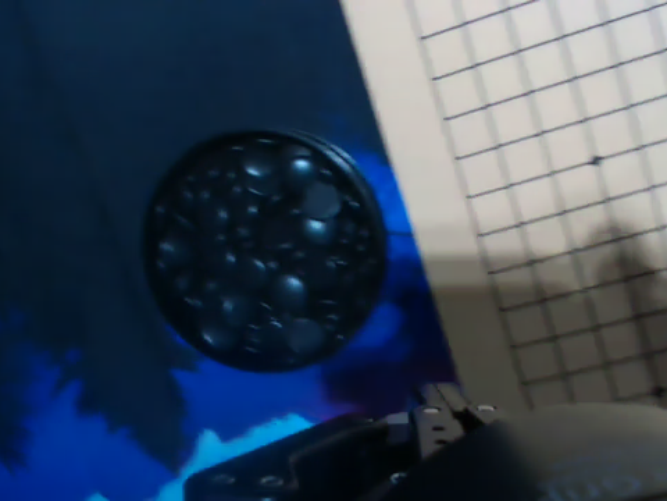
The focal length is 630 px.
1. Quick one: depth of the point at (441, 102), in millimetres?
351 millimetres
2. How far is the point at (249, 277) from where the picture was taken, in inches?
13.4 inches
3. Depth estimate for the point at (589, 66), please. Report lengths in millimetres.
339 millimetres
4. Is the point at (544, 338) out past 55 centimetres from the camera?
no
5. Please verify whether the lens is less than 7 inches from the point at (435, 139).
no
